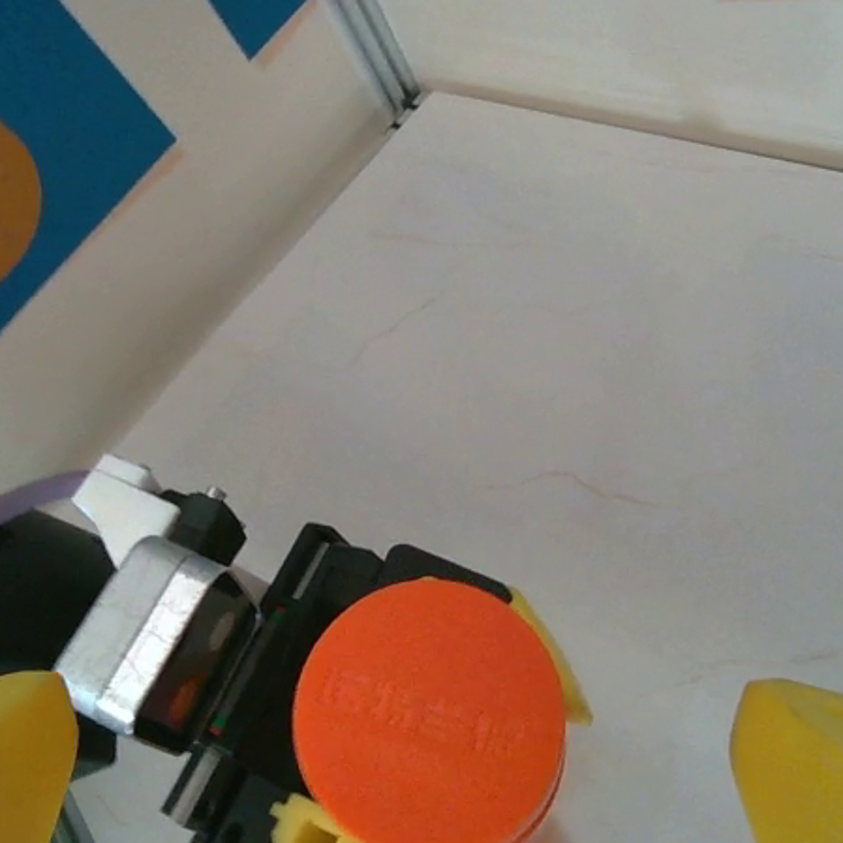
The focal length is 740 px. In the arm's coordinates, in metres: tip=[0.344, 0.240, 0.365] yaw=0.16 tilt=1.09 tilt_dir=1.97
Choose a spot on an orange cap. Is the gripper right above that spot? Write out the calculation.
Orange cap: pixel (427, 718)
Going straight down, the gripper lands at: (497, 759)
Offset right in the image ≈ -0.012 m
Offset up in the image ≈ 0.007 m
Image right, in the arm's axes = (cos(yaw), sin(yaw)) = (cos(0.16), sin(0.16)) = (0.987, 0.159)
Image up, in the arm's axes = (-sin(yaw), cos(yaw)) = (-0.159, 0.987)
Move = offset right × image right + offset up × image up = -0.012 × (0.987, 0.159) + 0.007 × (-0.159, 0.987) = (-0.013, 0.005) m
Goal = tip + move = (0.344, 0.240) + (-0.013, 0.005) = (0.331, 0.245) m
Length of the move = √((-0.013)² + 0.005²) = 0.014 m
Lined up (within 0.02 m)? 0.014 < 0.02, so yes
